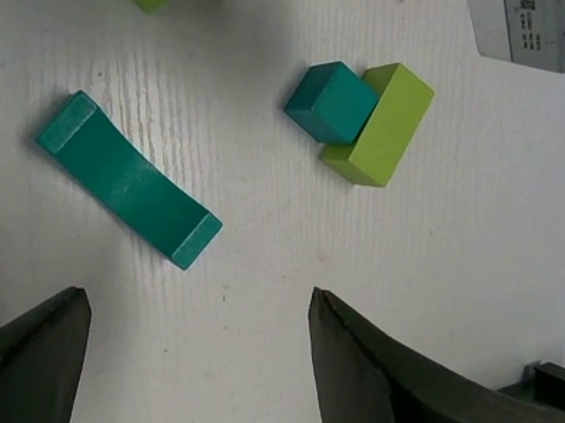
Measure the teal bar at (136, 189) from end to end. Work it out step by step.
True size: about 7.4 cm
Edges: (58, 115), (200, 251)
Size in the image = sqrt((200 - 58)^2 + (251 - 115)^2) = 197 px
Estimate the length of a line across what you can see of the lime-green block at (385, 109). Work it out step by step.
True size: about 5.4 cm
Edges: (349, 178), (407, 69)
Size in the image = sqrt((407 - 349)^2 + (178 - 69)^2) = 123 px
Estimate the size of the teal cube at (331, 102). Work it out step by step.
True size: about 3.5 cm
Edges: (303, 78), (361, 129)
Size in the image = sqrt((361 - 303)^2 + (129 - 78)^2) = 77 px
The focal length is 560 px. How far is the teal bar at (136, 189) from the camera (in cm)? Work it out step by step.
Distance from the camera = focal length * true size / size in the image = 560 * 7.4 / 197 = 21.0 cm
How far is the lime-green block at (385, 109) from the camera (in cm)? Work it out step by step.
Distance from the camera = focal length * true size / size in the image = 560 * 5.4 / 123 = 24.6 cm
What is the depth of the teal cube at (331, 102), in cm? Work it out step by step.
Distance from the camera = focal length * true size / size in the image = 560 * 3.5 / 77 = 25.5 cm
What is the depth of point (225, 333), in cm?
26.0
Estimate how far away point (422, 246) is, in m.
0.295
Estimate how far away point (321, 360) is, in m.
0.135
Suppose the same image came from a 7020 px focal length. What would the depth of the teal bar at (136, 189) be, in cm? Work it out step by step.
Distance from the camera = focal length * true size / size in the image = 7020 * 7.4 / 197 = 263.7 cm
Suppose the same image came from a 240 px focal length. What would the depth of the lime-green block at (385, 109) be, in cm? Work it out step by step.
Distance from the camera = focal length * true size / size in the image = 240 * 5.4 / 123 = 10.5 cm
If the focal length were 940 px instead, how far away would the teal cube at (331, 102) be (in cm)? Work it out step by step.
Distance from the camera = focal length * true size / size in the image = 940 * 3.5 / 77 = 42.7 cm
